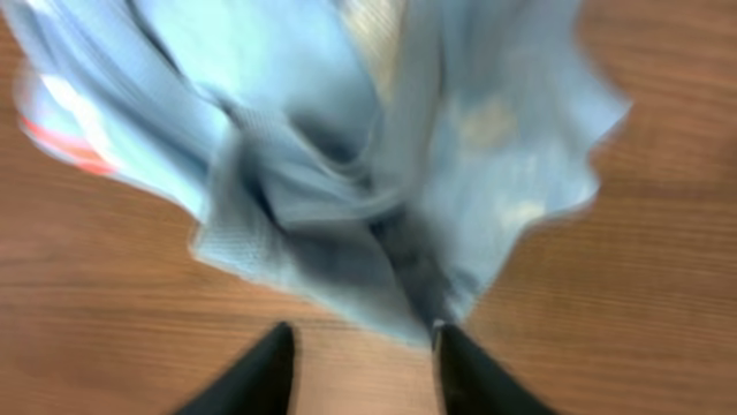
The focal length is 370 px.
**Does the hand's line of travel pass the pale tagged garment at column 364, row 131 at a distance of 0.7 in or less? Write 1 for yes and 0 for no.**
0

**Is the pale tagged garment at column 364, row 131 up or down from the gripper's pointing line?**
up

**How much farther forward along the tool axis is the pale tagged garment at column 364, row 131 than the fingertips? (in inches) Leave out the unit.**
3.7

